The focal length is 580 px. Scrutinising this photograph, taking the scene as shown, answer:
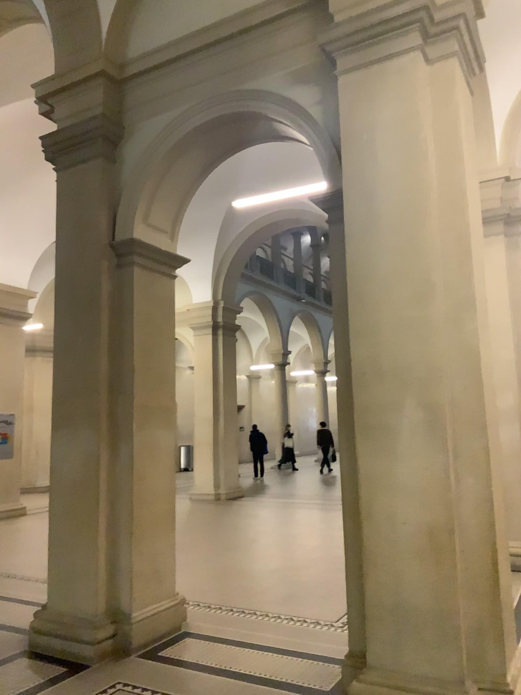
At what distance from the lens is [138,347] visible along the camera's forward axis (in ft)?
15.9

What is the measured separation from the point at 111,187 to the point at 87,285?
0.86 meters

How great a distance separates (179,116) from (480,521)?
3.64 metres

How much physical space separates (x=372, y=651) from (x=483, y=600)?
696 millimetres

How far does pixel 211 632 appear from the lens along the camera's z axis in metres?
4.45

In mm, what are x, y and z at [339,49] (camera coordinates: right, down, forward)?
(523, -1908, 3799)

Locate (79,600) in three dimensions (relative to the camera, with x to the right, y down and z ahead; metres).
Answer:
(-1.37, 1.97, 4.39)

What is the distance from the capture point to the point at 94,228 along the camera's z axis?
15.9 ft

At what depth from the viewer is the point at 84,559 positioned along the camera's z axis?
4.45 m

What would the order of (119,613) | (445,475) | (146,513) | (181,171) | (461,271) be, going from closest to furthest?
(445,475)
(461,271)
(119,613)
(146,513)
(181,171)

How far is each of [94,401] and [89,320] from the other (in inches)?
26.5

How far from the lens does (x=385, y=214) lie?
139 inches

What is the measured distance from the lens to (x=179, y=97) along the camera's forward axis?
4773 mm

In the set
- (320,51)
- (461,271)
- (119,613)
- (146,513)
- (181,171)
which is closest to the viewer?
(461,271)

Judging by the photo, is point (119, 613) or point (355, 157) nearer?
point (355, 157)

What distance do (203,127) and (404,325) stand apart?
241cm

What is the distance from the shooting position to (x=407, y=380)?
132 inches

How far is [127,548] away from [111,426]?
95 cm

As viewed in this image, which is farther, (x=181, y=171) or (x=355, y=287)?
(x=181, y=171)

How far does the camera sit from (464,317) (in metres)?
3.42

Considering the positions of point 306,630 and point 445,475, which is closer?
point 445,475

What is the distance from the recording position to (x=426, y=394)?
10.8 feet

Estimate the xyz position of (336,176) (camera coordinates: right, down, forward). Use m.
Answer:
(0.50, -1.05, 3.74)
